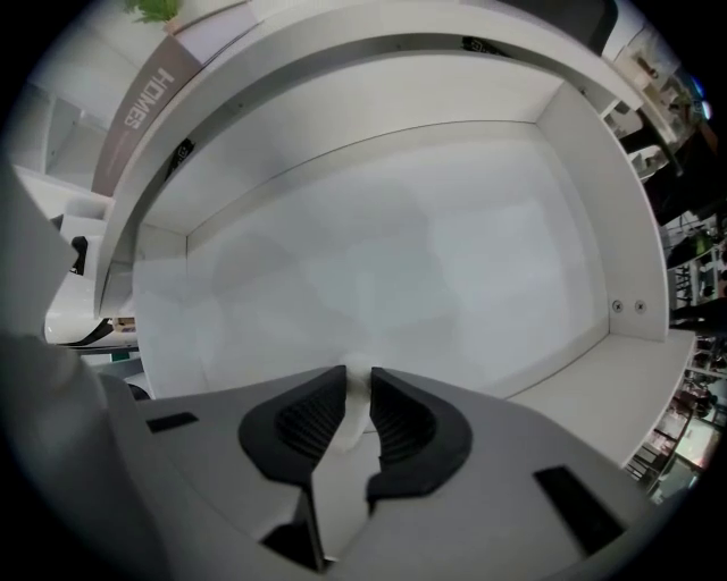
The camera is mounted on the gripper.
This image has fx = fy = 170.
range the surface at (378,139) to the surface at (231,363):
296 millimeters
range the surface at (397,279) to the drawer floor at (376,251):
29 millimeters
range the surface at (303,318) to the surface at (503,162):
246 millimeters
range the surface at (399,145) to the surface at (458,306):
158 millimeters
